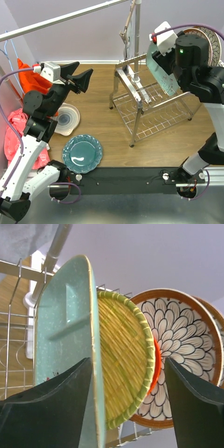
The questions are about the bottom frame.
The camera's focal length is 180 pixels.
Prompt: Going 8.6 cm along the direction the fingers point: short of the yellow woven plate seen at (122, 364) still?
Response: No

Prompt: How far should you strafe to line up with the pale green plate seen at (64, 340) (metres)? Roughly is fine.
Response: 0.08 m to the left

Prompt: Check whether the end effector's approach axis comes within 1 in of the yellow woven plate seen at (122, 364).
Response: No

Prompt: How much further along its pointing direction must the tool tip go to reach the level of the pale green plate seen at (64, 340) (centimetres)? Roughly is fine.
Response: 6 cm

